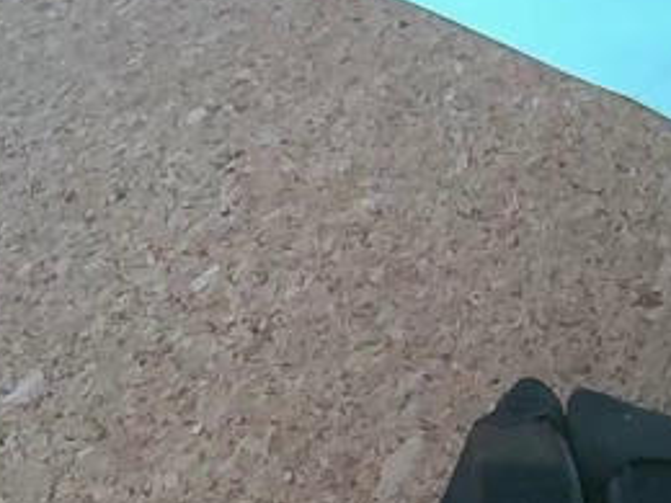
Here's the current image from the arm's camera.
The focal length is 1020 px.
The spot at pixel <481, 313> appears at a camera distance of 12 cm.
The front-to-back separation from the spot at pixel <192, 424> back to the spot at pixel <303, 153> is 3 cm.
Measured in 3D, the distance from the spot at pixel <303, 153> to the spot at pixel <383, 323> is 4 cm.
